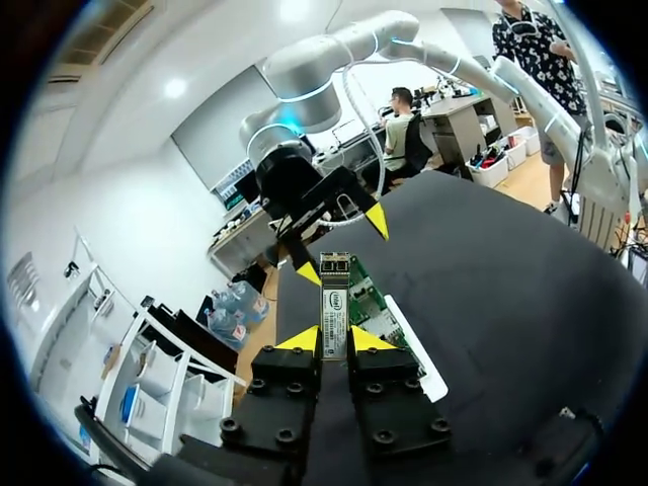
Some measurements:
By my estimate, the spot at pixel <422, 359> is 269 mm from the camera.
The camera is separated from the module at <336, 300> by 100 mm.
From where the picture was taken, the spot at pixel <261, 76> is about 2167 mm away.
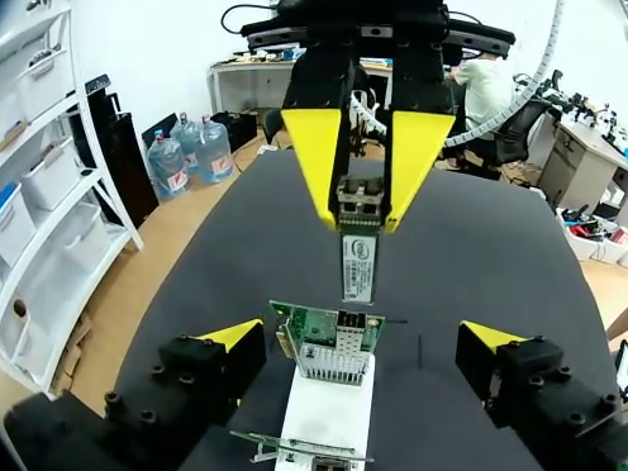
By my estimate, the metal network port at <350, 328> is 140 mm from the camera.
The camera is separated from the spot at pixel <185, 86> by 1974 mm.
From where the picture was taken, the spot at pixel <561, 117> is about 1112 mm away.
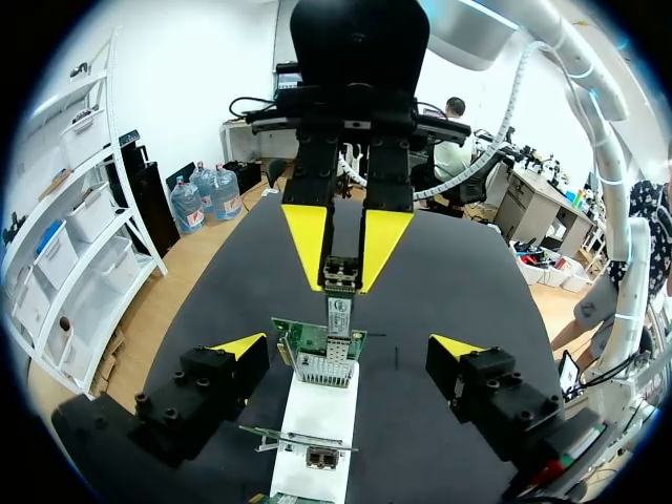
By my estimate, the spot at pixel <287, 248> is 414 mm from the camera.
The camera is separated from the end board at <320, 352> by 163 mm.
From where the picture was taken, the optical module at <338, 299> is about 119 mm away.
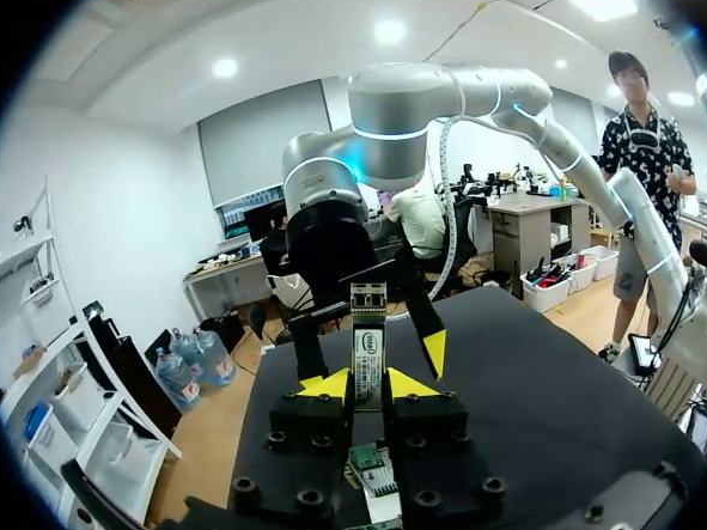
By my estimate, the optical module at <367, 355> is 100 mm from the camera.
The camera is separated from the spot at pixel <468, 190> by 1892 mm.
From where the picture was taken, the spot at pixel <308, 412> is about 72 mm away.
